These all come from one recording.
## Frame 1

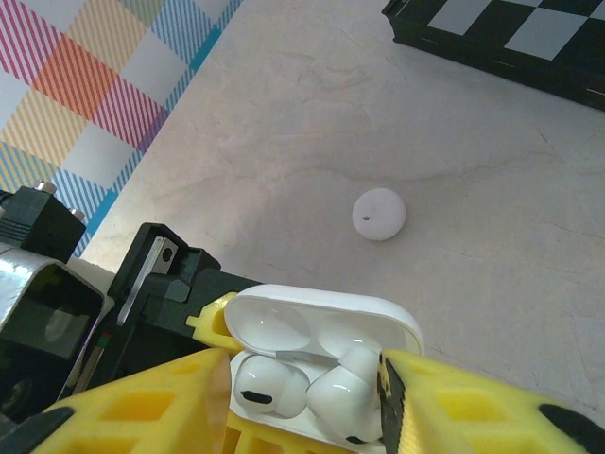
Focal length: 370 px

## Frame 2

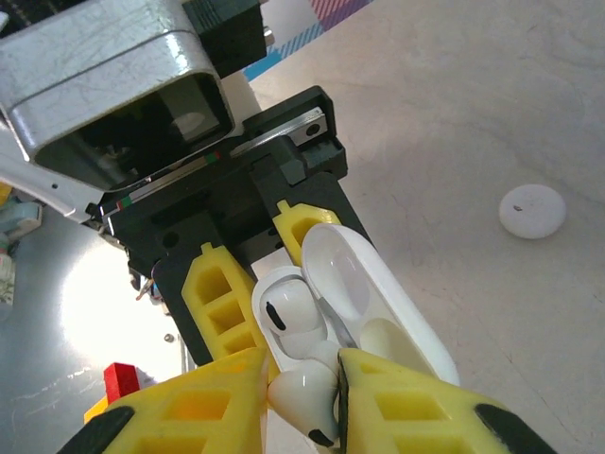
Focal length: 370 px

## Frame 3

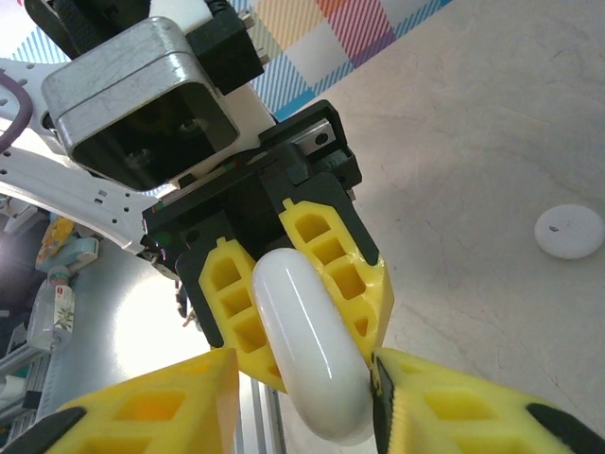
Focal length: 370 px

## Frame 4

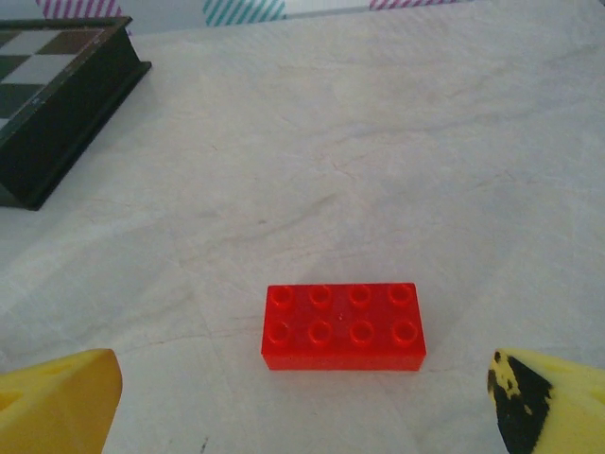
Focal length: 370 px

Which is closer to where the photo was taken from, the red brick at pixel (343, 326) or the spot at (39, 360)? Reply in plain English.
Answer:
Between the red brick at pixel (343, 326) and the spot at (39, 360), the one closer to the camera is the red brick at pixel (343, 326).
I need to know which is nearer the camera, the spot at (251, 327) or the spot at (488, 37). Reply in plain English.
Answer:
Measured from the camera, the closer of the spot at (251, 327) and the spot at (488, 37) is the spot at (251, 327).
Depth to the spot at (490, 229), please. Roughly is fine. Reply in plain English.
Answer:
In camera coordinates, the spot at (490, 229) has a depth of 19 centimetres.
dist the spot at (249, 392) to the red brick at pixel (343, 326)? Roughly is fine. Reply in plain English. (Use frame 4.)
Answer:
distance from the spot at (249, 392) to the red brick at pixel (343, 326) is roughly 5 centimetres
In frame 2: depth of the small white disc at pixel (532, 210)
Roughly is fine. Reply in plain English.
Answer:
The depth at the small white disc at pixel (532, 210) is 31 centimetres.
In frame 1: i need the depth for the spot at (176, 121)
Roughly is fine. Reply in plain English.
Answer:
The camera's distance to the spot at (176, 121) comes out to 59 centimetres.
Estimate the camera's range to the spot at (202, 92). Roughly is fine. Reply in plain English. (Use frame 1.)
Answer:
The distance between the lens and the spot at (202, 92) is 58 centimetres.
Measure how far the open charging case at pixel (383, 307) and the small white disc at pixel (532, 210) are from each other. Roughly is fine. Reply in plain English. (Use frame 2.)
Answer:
A straight line from the open charging case at pixel (383, 307) to the small white disc at pixel (532, 210) would be 29 centimetres long.
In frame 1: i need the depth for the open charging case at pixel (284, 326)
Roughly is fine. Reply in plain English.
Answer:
The z-distance from the camera to the open charging case at pixel (284, 326) is 11 centimetres.
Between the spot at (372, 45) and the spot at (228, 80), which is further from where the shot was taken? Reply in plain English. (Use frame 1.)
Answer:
Of the spot at (228, 80) and the spot at (372, 45), the more distant from the viewpoint is the spot at (228, 80).
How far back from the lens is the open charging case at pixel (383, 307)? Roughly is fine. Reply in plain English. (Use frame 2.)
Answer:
The range from the camera to the open charging case at pixel (383, 307) is 9 centimetres.
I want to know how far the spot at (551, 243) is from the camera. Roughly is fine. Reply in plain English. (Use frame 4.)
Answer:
Looking through the camera, the spot at (551, 243) is about 18 centimetres away.
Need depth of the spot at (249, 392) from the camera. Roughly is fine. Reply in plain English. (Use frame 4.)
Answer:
The camera is separated from the spot at (249, 392) by 16 centimetres.
